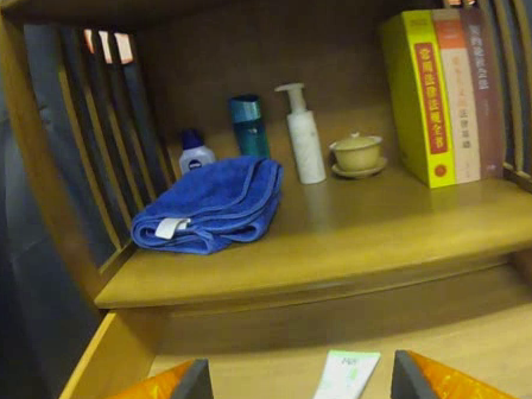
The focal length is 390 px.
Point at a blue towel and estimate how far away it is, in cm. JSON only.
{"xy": [222, 197], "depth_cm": 49.1}
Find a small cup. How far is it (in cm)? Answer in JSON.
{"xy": [360, 152], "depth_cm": 62.5}
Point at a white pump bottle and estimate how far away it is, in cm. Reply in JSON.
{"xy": [302, 120], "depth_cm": 64.1}
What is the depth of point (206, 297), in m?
0.388
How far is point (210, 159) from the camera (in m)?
0.678
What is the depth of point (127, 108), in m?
0.568
